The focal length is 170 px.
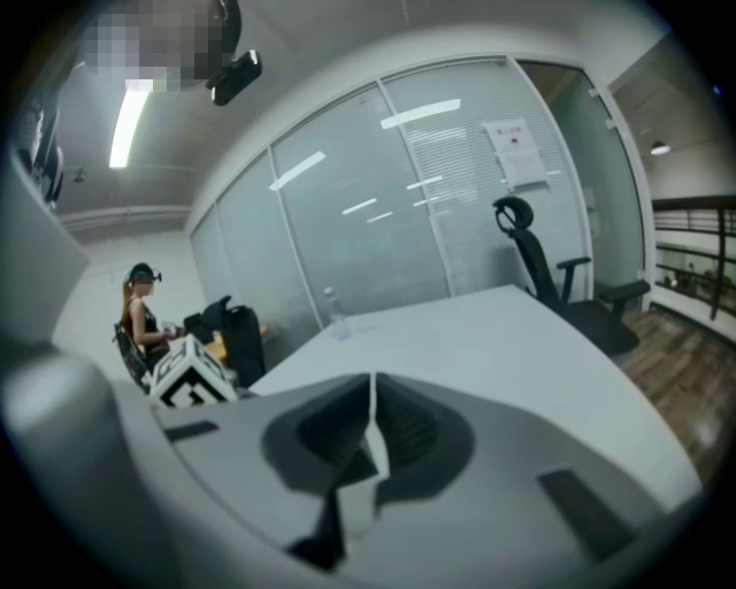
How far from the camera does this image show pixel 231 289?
1.782 meters

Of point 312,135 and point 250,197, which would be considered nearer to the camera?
point 312,135

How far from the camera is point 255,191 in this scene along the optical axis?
1.341 metres

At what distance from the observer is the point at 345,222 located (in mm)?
1173

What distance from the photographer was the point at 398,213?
1.054 metres

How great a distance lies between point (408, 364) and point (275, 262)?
1497mm

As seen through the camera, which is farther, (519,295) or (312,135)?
(312,135)

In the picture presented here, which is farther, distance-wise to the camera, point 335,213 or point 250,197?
point 250,197

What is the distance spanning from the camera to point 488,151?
2.570 ft

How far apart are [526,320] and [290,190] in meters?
1.689

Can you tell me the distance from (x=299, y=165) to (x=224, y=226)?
1.252 metres

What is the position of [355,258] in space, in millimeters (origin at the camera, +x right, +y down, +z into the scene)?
(-129, -230, 1217)

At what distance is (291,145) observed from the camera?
1129 millimetres

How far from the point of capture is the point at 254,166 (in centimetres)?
128.1

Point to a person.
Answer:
(142, 316)

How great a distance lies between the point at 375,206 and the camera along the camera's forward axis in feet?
3.559

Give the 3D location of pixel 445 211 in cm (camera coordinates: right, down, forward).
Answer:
(44.4, -49.1, 96.8)

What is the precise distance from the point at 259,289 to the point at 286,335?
56.4 centimetres
